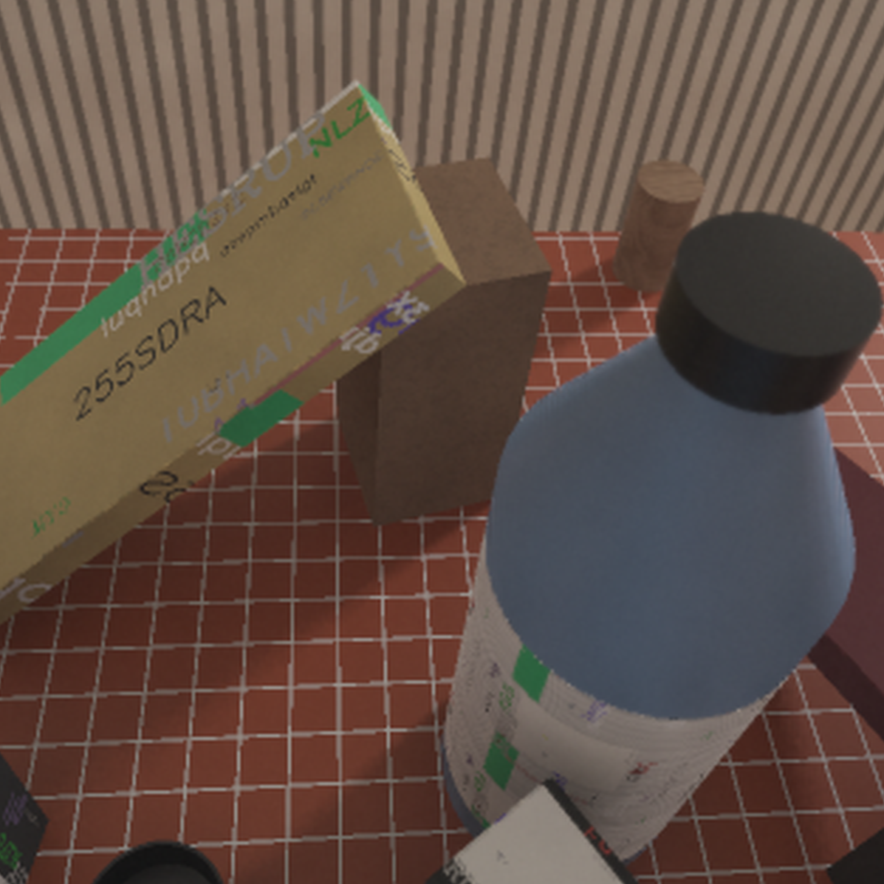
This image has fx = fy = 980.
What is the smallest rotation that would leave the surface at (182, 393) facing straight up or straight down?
~39°
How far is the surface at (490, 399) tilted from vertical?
~0°
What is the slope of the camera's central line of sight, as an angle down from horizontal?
~53°
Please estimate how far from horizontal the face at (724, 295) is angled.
~0°
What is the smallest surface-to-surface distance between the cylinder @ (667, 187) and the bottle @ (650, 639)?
~17.2 centimetres
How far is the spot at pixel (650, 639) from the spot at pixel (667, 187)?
~26.3 centimetres
